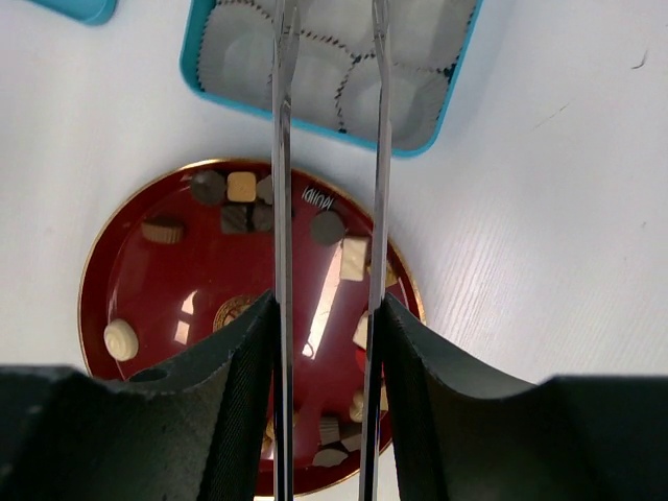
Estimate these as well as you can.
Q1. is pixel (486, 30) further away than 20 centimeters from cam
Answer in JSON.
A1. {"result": true}

